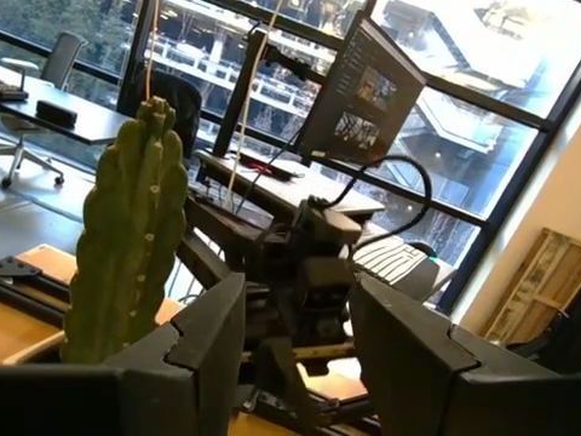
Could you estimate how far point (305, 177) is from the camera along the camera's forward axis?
139.4 centimetres

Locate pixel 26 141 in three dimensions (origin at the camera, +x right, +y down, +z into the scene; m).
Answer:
(-2.181, -0.635, 3.051)

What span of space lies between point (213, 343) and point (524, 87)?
350.9 centimetres

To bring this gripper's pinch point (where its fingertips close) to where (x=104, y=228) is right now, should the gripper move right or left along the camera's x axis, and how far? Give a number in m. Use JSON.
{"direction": "left", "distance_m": 0.121}

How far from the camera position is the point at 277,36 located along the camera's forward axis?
120.72 inches

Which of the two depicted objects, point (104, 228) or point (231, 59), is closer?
point (104, 228)

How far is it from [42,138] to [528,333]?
4291 mm

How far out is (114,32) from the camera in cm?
309.8

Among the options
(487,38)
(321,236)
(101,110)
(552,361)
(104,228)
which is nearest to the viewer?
(104,228)

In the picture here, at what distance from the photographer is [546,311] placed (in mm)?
3092

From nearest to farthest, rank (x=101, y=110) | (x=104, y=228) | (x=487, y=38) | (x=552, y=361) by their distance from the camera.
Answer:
(x=104, y=228) → (x=552, y=361) → (x=101, y=110) → (x=487, y=38)

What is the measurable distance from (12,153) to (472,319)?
388.4 centimetres

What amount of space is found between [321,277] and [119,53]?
135.59 inches

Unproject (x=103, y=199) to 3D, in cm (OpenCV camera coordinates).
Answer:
(-11.7, -1.2, 23.7)

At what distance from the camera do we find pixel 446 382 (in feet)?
0.20

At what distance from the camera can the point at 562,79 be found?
2933 millimetres

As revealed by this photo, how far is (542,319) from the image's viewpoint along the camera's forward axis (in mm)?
3105

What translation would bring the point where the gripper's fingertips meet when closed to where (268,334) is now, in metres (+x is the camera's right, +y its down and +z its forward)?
(-0.023, 0.088, 0.251)

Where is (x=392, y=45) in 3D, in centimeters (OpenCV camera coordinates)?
(28.2, -48.0, 111.6)

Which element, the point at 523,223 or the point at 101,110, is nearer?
the point at 101,110

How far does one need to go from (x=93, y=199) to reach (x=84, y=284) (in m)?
0.06

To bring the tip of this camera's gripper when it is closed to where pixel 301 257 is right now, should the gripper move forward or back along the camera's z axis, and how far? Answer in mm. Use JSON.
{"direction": "forward", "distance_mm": 312}

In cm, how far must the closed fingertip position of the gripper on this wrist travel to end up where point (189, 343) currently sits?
4.9

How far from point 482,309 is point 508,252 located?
19.62 inches

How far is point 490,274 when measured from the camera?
311.9cm

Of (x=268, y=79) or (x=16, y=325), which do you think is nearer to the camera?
(x=16, y=325)

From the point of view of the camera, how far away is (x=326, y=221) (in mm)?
415
